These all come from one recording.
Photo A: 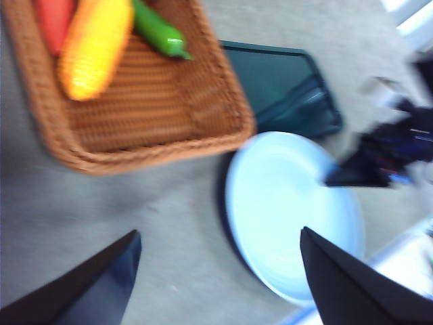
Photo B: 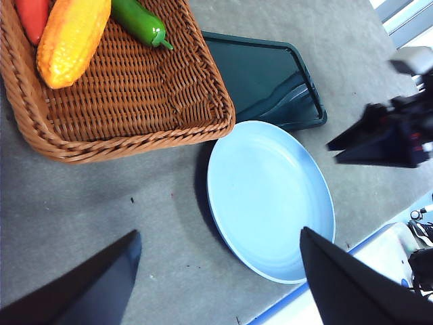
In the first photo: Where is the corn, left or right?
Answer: Left
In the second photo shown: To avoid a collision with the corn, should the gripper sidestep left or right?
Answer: Right
